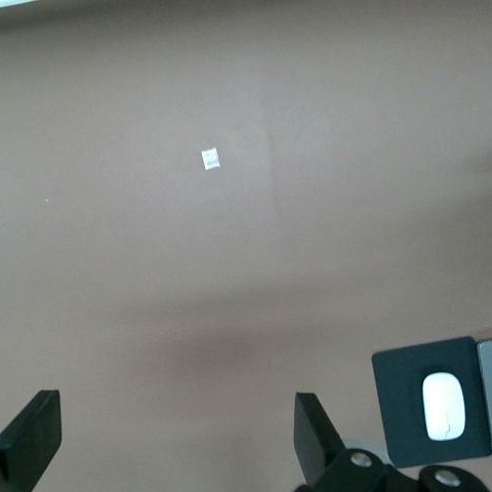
### What is the length of the white mouse at pixel (441, 388) at its widest or tallest, whichever is longer? Measure in millimetres. Reply in plain English.
Roughly 114 millimeters.

### Work out how far the white mouse at pixel (441, 388) is from the camera's viewpoint. Measure in millimetres. Reply in plain English.
Maybe 628 millimeters.

### Planning a pinch grasp on the white mouse at pixel (441, 388): how wide is it? Measure in millimetres. Reply in plain English.
My estimate is 59 millimeters.

